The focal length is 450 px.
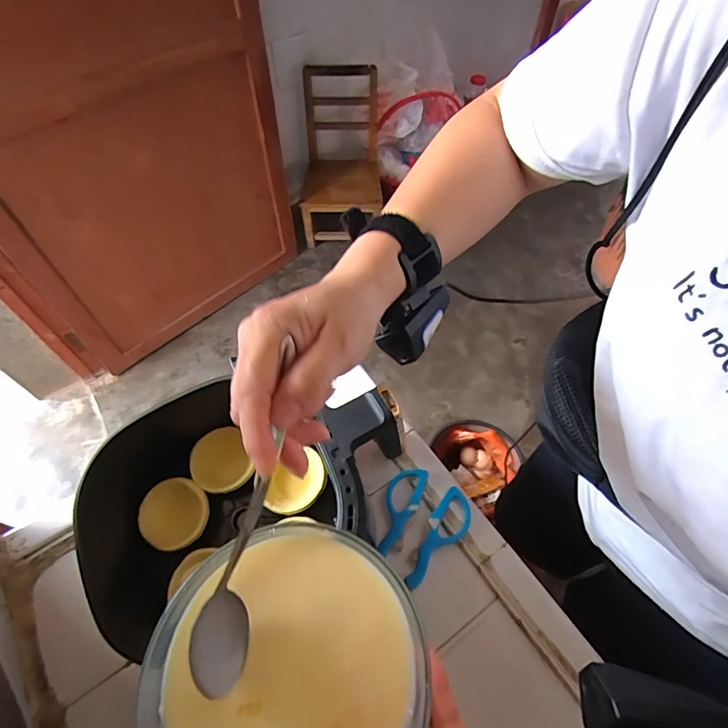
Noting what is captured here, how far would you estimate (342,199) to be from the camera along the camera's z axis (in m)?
1.651

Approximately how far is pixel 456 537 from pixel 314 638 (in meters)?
0.226

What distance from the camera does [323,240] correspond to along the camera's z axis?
1.747 meters

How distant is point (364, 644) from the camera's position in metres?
0.251

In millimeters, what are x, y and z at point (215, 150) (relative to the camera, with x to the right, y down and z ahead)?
(-442, -634, 1330)

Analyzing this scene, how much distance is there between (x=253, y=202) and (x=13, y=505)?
3.717 feet

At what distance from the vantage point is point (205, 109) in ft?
4.037

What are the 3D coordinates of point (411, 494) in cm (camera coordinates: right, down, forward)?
(5.0, 13.8, 47.2)

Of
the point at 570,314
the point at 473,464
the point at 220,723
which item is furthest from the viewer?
the point at 570,314

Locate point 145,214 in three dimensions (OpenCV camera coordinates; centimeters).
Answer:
(-61.2, -41.9, 125.5)

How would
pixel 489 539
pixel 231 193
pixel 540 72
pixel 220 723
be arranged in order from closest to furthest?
1. pixel 220 723
2. pixel 540 72
3. pixel 489 539
4. pixel 231 193

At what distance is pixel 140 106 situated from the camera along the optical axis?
1061mm

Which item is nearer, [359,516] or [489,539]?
[359,516]

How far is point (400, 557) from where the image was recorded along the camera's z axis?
1.448 feet

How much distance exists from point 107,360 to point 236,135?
80.6 cm

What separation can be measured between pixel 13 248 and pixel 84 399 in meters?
0.538

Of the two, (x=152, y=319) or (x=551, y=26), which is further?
(x=551, y=26)

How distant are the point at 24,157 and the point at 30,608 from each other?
92.4cm

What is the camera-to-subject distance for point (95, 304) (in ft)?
4.235

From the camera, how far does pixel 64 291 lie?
120.7 cm

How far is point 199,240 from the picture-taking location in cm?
143.6

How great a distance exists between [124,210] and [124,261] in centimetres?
15.8

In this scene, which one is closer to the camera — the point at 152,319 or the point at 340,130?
the point at 152,319
